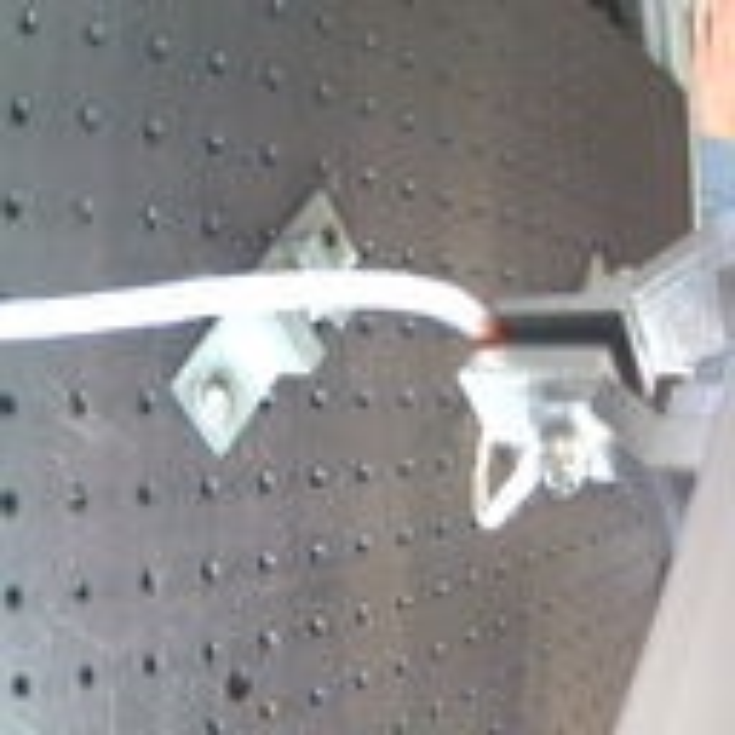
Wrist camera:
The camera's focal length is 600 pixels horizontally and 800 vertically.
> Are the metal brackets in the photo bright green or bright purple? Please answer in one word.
Silver.
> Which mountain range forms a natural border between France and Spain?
The Pyrenees form a natural border between France and Spain.
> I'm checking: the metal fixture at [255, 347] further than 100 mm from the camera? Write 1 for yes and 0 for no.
1
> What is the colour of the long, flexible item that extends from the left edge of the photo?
The long, flexible item is white.
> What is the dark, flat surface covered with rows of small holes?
It appears to be a perforated board with a regular grid of holes.
